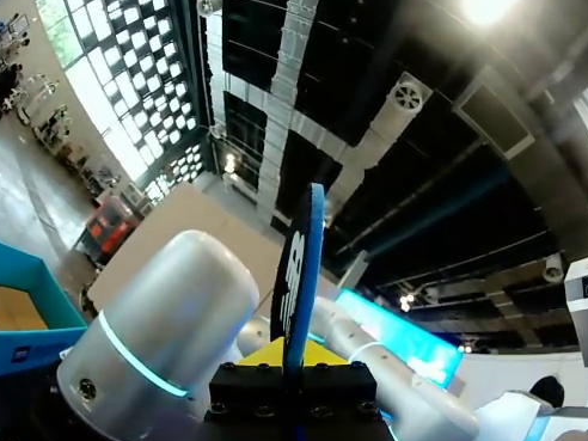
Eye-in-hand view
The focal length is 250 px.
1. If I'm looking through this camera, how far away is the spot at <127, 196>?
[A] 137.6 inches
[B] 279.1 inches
A
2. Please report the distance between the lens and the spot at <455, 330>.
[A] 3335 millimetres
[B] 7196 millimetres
B
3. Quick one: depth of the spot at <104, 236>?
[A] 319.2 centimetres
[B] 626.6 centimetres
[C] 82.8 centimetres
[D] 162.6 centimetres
A
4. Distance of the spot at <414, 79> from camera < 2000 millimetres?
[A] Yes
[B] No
B
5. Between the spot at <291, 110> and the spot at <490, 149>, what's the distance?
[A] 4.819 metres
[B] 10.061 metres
A
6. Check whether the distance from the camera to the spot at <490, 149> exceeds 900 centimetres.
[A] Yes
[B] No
B
